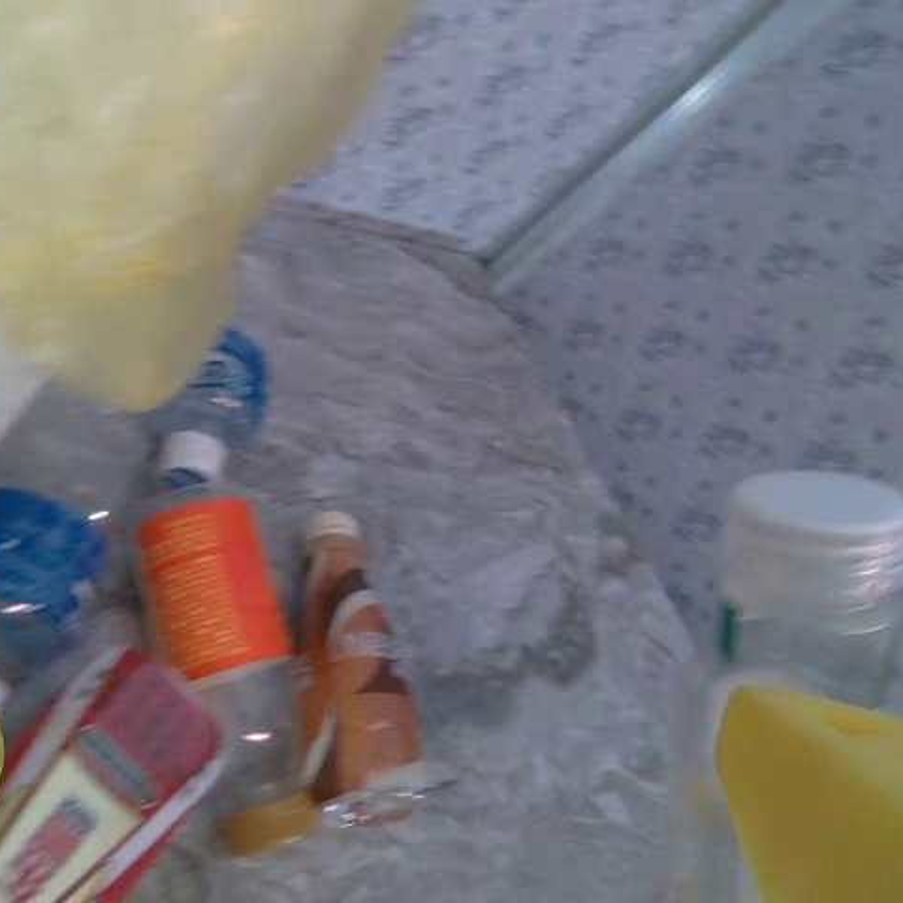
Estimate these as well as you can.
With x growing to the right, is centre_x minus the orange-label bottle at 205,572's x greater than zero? yes
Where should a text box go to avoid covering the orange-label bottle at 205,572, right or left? right
